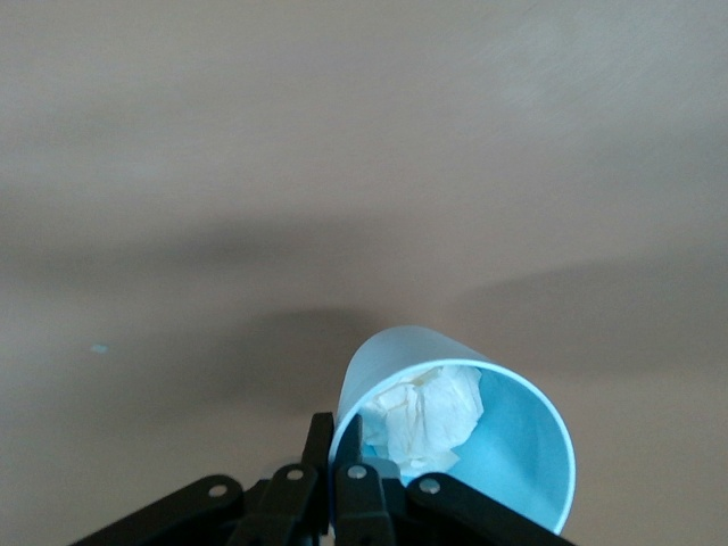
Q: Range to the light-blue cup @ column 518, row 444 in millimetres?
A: 168 mm
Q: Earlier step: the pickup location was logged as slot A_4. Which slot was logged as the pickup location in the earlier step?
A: The pickup location was logged as slot A_4.
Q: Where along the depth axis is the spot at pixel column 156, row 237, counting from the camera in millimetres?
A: 286 mm
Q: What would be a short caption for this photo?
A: Black gripper holding a light-blue cup
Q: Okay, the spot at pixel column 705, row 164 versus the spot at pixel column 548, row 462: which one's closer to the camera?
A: The spot at pixel column 548, row 462
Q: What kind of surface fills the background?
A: A plain, smooth greyish-beige surface
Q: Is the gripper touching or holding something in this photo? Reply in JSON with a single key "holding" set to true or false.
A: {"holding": true}
